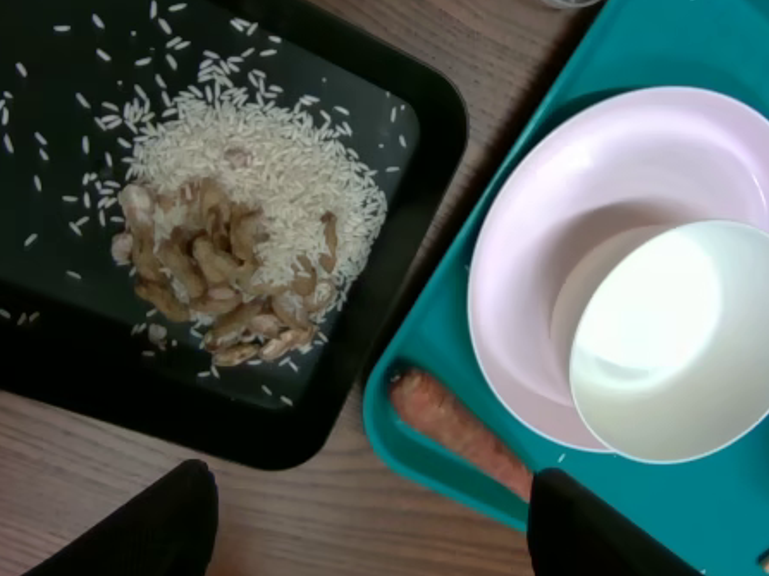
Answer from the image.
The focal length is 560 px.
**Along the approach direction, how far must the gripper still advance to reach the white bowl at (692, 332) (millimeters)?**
188 mm

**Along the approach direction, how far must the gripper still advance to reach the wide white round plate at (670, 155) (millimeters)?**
203 mm

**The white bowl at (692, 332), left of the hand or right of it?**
Right

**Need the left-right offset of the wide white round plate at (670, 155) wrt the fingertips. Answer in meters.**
0.145 m right

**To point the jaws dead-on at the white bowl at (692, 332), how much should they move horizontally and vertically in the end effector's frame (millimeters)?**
171 mm right, 78 mm down

